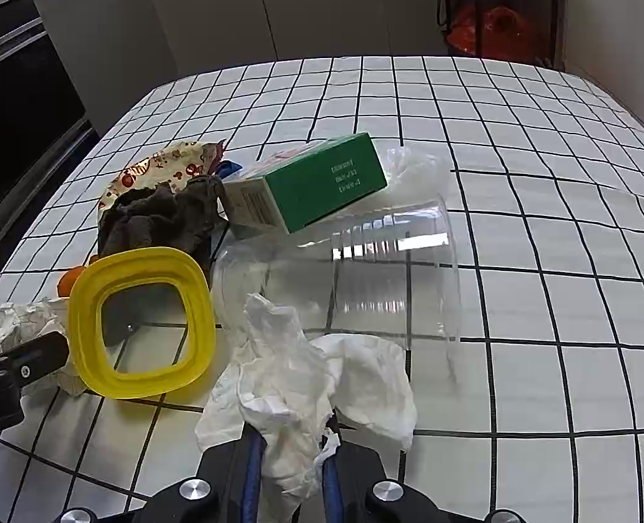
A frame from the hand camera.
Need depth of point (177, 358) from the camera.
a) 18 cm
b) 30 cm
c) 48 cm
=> a
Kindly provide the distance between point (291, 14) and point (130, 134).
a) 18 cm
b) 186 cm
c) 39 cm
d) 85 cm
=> d
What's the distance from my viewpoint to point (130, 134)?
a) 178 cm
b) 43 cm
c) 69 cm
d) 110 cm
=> b
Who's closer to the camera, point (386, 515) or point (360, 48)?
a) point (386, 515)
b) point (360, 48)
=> a
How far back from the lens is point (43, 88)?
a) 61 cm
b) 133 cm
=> a
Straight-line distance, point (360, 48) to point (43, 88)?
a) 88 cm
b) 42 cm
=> a
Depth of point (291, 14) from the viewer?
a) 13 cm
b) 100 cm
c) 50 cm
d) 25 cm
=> b
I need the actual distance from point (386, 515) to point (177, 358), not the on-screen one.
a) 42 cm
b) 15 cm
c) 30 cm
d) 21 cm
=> b
